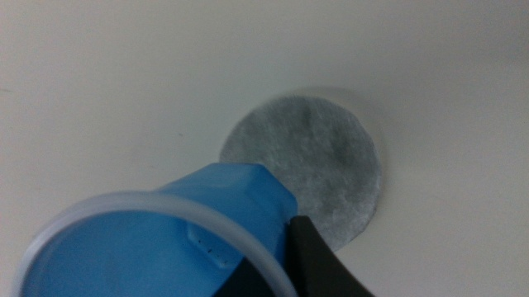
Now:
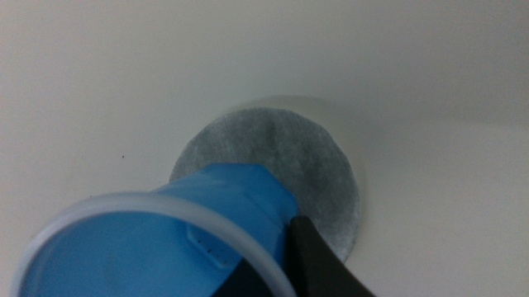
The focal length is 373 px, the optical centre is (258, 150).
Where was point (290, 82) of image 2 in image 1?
[324, 73]
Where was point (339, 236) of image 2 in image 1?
[362, 204]
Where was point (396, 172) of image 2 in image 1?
[413, 151]
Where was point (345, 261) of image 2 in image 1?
[366, 225]
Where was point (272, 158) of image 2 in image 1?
[307, 138]
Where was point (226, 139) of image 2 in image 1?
[269, 121]
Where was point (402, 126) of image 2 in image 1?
[419, 113]
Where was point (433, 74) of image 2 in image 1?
[448, 69]
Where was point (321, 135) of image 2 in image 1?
[350, 119]
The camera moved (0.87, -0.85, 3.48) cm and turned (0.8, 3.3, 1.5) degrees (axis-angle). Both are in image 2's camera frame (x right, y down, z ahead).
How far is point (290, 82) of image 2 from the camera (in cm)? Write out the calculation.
In image 1: (324, 73)
Lens distortion: small
Corrected for the turn = (324, 73) rotated by (-0.8, -3.3, -1.5) degrees = (300, 78)
Disparity in x = 300 − 290 = 10 px
Pixels from centre = 300 − 258 = 42 px
Depth = (focal length × move right − pixels from centre × move ahead) / disparity = (373 × 0.87 − 42 × 3.48) / 10 = (324.51 − 146.16) / 10 = 178.35 / 10 = 17.8 cm
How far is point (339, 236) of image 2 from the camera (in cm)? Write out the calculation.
In image 1: (362, 204)
Lens distortion: small
Corrected for the turn = (362, 204) rotated by (-0.8, -3.3, -1.5) degrees = (341, 206)
Disparity in y = 206 − 236 = -30 px
Pixels from centre = 206 − 150 = 56 px
Depth = (focal length × move down − pixels from centre × move ahead) / disparity = (373 × (-0.85) − 56 × 3.48) / (-30) = (-317.05 − 194.88) / (-30) = -511.93 / (-30) = 17.1 cm
